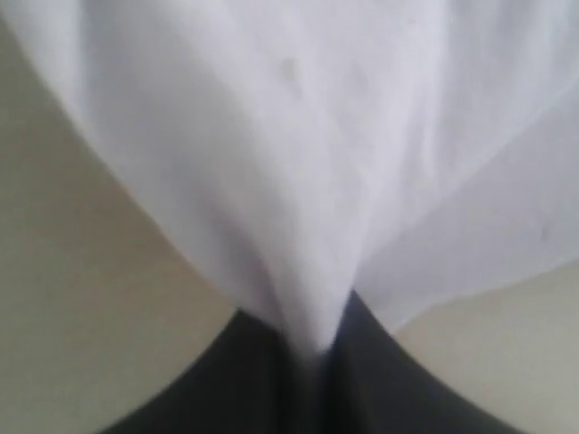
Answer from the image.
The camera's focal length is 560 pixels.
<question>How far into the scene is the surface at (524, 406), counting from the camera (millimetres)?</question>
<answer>200</answer>
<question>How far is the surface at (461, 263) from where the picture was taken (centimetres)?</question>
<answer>17.0</answer>
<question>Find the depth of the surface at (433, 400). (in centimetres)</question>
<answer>7.7</answer>
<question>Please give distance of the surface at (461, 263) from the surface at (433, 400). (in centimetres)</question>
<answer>9.9</answer>
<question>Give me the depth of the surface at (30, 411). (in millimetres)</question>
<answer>143</answer>
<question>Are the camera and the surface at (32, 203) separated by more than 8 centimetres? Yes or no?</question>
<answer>Yes.</answer>
